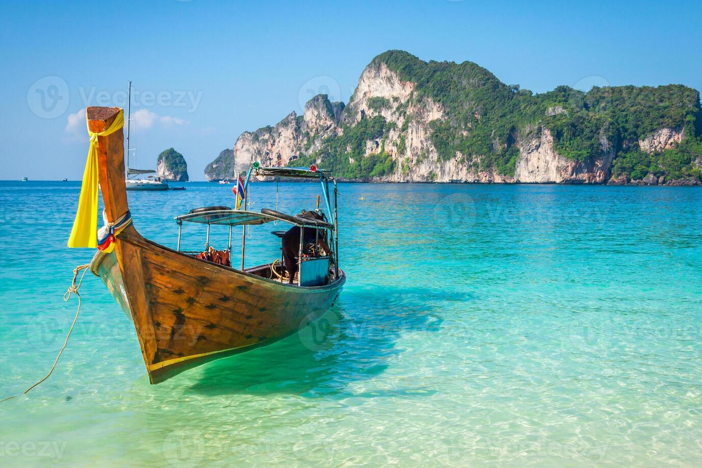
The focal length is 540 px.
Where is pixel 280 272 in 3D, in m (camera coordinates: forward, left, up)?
(10.48, 1.36, -0.74)

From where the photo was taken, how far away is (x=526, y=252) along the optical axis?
19744mm

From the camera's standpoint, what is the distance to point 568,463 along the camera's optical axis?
526cm

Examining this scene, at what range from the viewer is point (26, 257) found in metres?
16.8

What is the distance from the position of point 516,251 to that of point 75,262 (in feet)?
48.4

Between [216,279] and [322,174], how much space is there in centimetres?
472

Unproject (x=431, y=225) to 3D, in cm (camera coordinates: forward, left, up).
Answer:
(3031, -452, 45)

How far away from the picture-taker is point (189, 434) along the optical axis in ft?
18.8

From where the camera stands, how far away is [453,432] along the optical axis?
5887mm

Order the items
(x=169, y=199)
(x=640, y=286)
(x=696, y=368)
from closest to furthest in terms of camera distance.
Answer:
1. (x=696, y=368)
2. (x=640, y=286)
3. (x=169, y=199)

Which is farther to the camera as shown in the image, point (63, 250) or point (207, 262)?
point (63, 250)

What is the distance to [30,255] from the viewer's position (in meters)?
17.2

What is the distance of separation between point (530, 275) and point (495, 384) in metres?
8.53

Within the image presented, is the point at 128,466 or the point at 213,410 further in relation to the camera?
the point at 213,410

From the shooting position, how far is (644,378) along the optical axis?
731 centimetres

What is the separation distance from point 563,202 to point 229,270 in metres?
55.4

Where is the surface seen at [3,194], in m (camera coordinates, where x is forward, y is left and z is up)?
(76.98, 49.05, 5.54)

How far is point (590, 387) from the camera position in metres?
7.03

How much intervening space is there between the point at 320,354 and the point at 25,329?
5209 millimetres

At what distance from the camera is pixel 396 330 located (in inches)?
379

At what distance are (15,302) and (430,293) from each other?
8930 millimetres

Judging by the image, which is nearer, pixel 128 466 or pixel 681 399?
pixel 128 466

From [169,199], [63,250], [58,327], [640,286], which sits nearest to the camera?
[58,327]
